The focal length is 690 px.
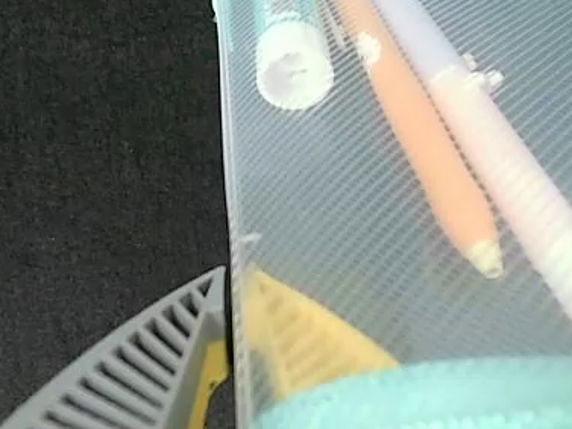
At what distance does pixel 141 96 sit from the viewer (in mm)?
216

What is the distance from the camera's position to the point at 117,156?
22.2cm

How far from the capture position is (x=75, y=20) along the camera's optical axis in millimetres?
209

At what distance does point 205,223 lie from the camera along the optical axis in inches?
8.98

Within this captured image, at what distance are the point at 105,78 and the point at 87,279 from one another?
0.07 m

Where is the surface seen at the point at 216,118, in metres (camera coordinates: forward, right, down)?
(0.218, -0.022, -0.030)

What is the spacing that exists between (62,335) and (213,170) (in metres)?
0.08

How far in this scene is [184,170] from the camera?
223 millimetres

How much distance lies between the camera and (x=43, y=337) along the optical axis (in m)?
0.24

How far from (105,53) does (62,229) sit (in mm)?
60

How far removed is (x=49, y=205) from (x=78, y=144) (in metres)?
0.02

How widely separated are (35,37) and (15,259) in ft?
0.24

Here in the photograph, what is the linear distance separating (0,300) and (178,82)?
0.10 meters

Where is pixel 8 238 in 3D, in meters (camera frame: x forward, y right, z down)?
(0.230, -0.093, 0.008)

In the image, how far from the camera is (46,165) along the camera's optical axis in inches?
8.77

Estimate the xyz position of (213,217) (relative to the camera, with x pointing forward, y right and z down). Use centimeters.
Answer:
(22.7, -2.4, 0.1)

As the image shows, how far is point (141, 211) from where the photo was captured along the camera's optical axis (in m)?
0.23

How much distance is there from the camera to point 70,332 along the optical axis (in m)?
0.24
